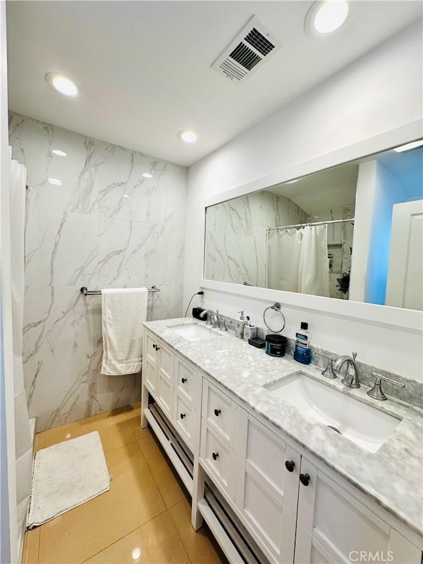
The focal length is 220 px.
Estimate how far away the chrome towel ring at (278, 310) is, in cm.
143.0
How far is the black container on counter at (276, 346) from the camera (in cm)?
131.5
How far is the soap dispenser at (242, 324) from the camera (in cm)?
163.0
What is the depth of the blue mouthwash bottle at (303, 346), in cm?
124.4
